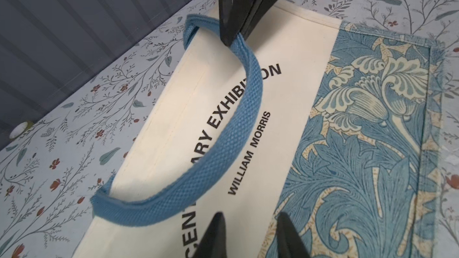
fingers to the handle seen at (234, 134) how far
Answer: I estimate 0.059 m.
